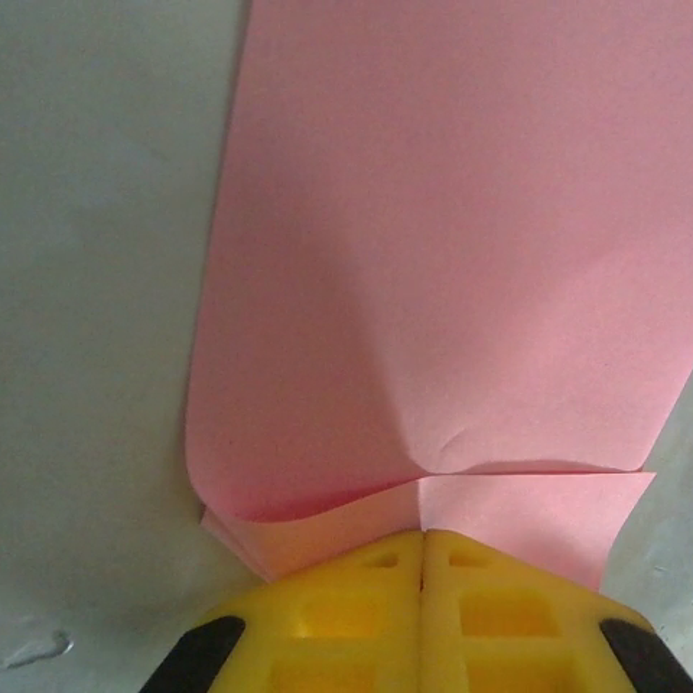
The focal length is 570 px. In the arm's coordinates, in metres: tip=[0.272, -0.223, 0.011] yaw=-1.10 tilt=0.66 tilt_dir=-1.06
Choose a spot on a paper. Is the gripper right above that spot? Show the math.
Paper: at (513, 246)
Where the gripper would land: (417, 555)
Error right in the picture ≈ 0.016 m
Error up in the picture ≈ 0.050 m
Picture right, in the arm's axes = (cos(yaw), sin(yaw)) = (cos(-1.10), sin(-1.10)) = (0.454, -0.891)
Picture up, in the arm's axes = (-sin(yaw), cos(yaw)) = (0.891, 0.454)
Move = error right · picture right + error up · picture up = 0.016 · (0.454, -0.891) + 0.050 · (0.891, 0.454) = (0.052, 0.008) m
Goal = tip + move = (0.272, -0.223) + (0.052, 0.008) = (0.324, -0.215) m
Distance to move = √(0.052² + 0.008²) = 0.053 m
Lined up (within 0.02 m)? 0.053 ≥ 0.02, so no
